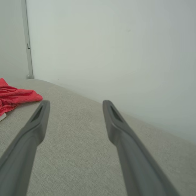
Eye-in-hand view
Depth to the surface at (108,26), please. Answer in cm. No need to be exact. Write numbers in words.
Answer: fifty-seven centimetres
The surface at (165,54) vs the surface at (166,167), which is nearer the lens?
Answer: the surface at (166,167)
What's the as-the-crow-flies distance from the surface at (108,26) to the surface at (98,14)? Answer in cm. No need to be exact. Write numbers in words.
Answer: seven centimetres
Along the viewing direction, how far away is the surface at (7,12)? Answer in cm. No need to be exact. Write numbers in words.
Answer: sixty-eight centimetres
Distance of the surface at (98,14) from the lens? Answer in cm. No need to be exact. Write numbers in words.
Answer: fifty-seven centimetres
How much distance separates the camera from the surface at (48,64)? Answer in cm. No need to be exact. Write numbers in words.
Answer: eighty-three centimetres
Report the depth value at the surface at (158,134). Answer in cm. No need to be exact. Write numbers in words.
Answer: forty centimetres
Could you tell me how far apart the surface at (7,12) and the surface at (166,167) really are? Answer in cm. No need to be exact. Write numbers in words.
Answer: one hundred centimetres
